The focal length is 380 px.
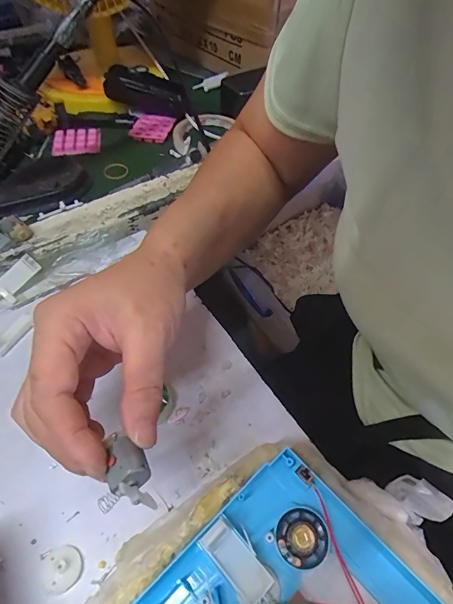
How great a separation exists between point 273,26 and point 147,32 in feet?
0.729

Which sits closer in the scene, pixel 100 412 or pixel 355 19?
pixel 355 19

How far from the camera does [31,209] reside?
0.413 metres

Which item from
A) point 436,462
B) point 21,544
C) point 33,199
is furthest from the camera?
point 33,199

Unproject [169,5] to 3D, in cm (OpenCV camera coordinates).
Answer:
(-8.9, -46.4, 59.8)

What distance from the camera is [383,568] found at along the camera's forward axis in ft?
0.681

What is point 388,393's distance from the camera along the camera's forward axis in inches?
13.28

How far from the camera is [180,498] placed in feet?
0.839

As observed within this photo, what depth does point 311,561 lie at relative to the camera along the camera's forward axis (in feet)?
0.677

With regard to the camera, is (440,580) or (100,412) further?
(100,412)

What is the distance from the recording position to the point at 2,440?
27.6 cm

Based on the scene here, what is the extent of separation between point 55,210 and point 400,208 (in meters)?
0.354

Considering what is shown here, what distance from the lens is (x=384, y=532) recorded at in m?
0.216

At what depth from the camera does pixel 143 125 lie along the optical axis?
52.0 centimetres

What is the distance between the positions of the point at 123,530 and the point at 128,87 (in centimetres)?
52.1

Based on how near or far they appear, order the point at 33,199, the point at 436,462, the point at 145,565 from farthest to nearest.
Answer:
1. the point at 33,199
2. the point at 436,462
3. the point at 145,565

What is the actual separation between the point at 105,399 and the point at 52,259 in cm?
16.9

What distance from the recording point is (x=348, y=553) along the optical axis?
0.213 metres

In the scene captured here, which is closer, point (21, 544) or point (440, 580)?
point (440, 580)

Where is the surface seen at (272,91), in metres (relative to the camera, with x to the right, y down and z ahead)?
(0.034, -0.156, 0.284)

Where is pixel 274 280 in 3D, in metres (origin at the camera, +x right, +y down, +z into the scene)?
(0.125, -0.056, 0.987)

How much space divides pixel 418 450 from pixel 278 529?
157 millimetres

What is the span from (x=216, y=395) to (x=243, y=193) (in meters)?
0.169
